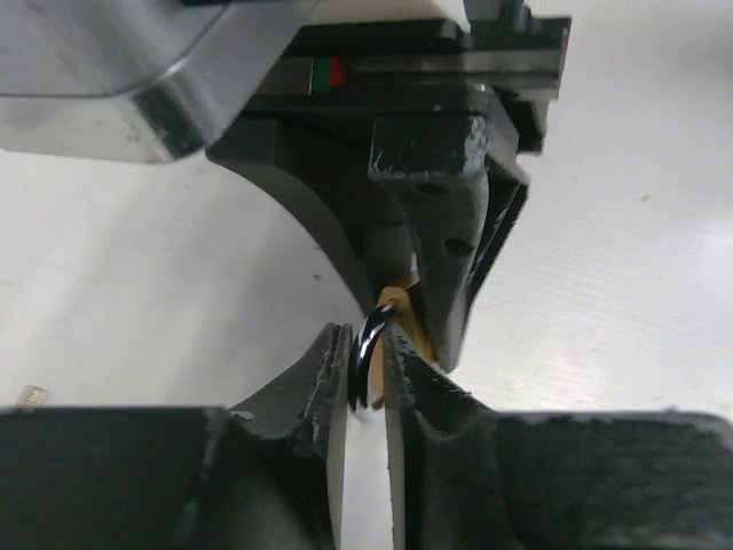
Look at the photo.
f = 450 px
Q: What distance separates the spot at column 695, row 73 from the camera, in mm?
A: 279 mm
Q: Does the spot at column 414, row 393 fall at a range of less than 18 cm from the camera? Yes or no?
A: yes
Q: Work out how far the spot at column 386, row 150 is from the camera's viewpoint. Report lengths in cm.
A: 8.7 cm
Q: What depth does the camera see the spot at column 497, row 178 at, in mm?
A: 139 mm
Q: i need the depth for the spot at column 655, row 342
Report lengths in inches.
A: 8.2 in
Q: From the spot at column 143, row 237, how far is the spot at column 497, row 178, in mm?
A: 171 mm
